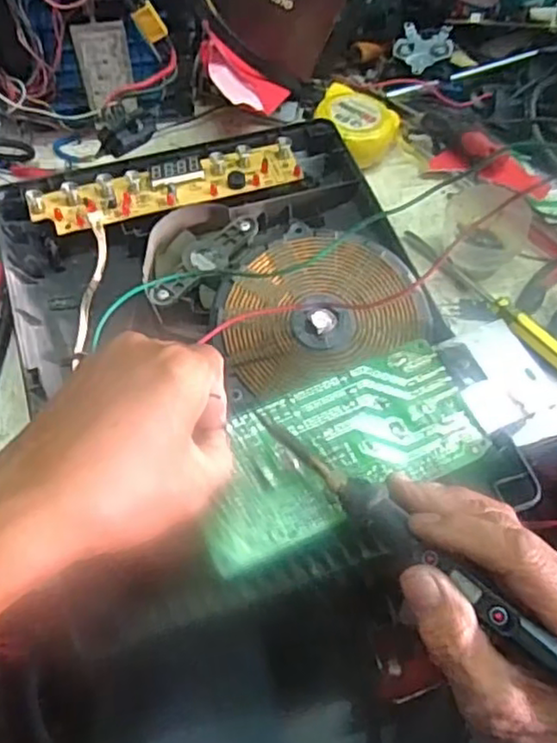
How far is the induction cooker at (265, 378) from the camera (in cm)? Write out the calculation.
Edge pixels: (139, 156), (332, 578)
True size ~ 30.9 cm
Size in the image = sqrt((332 - 139)**2 + (578 - 156)**2) = 464 px
Focal length ~ 670 px
Distance from the camera = focal length * true size / size in the image = 670 * 30.9 / 464 = 44.6 cm
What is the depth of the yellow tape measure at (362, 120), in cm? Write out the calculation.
Edge pixels: (327, 88), (390, 152)
True size ~ 7.7 cm
Size in the image = sqrt((390 - 327)**2 + (152 - 88)**2) = 90 px
Distance from the camera = focal length * true size / size in the image = 670 * 7.7 / 90 = 57.3 cm
